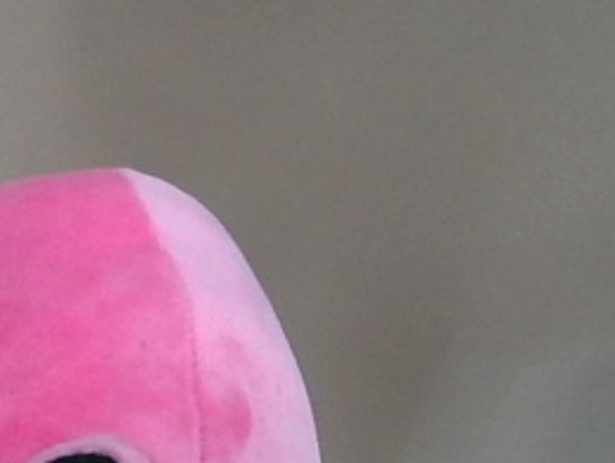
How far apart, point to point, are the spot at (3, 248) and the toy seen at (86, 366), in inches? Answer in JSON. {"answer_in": 1.5}
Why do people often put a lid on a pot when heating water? The lid keeps heat in, so the water boils sooner.
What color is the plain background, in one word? Gray
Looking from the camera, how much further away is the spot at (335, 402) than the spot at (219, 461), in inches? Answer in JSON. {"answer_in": 17.1}
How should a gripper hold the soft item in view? Squeeze gently around its sides
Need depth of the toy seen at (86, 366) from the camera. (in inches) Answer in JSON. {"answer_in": 6.7}
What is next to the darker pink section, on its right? A lighter pink section
